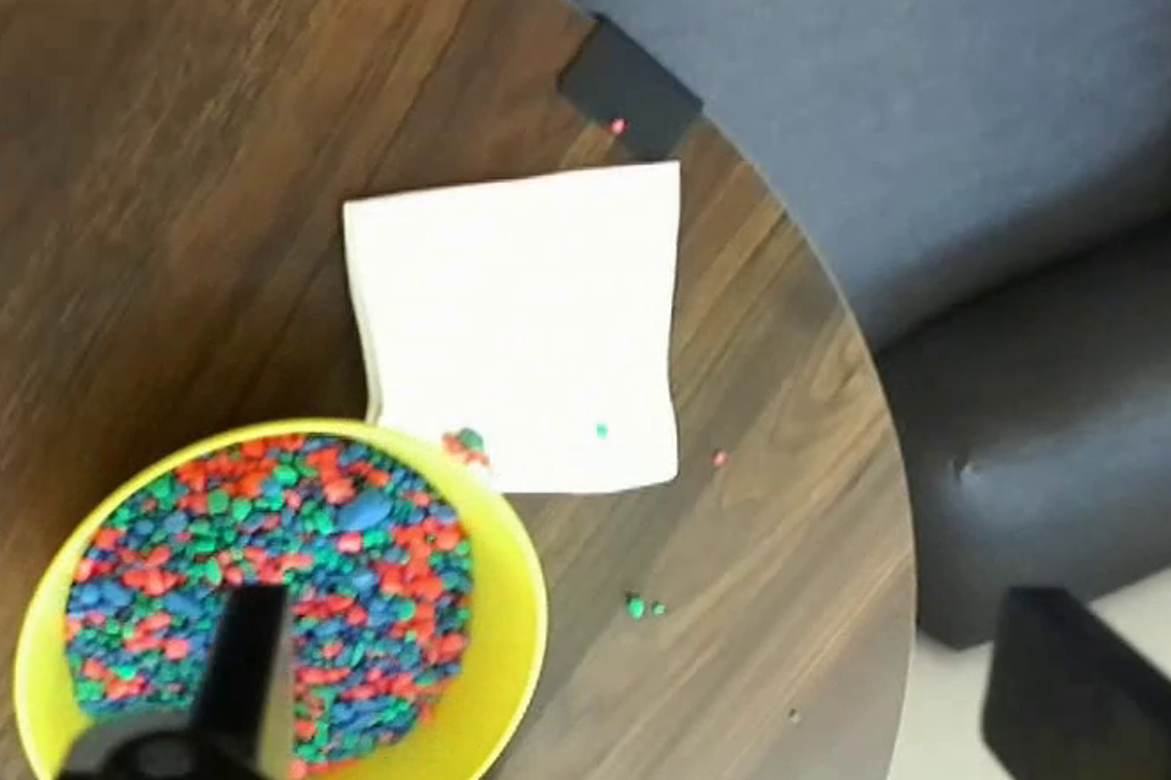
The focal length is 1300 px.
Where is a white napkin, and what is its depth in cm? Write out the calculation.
Position in the image: (514, 272)
Edges: (509, 181), (540, 491)
Size in the image = sqrt((540 - 509)^2 + (491 - 181)^2) = 312 px
Real size ≈ 11.6 cm
Distance = focal length * real size / size in the image = 1300 * 11.6 / 312 = 48.3 cm
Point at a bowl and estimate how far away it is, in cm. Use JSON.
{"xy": [420, 773], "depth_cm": 47.3}
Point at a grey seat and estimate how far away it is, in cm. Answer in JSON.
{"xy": [1104, 82], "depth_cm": 124.3}
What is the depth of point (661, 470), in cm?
50.5
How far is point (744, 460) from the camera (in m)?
0.52
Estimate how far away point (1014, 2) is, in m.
1.17
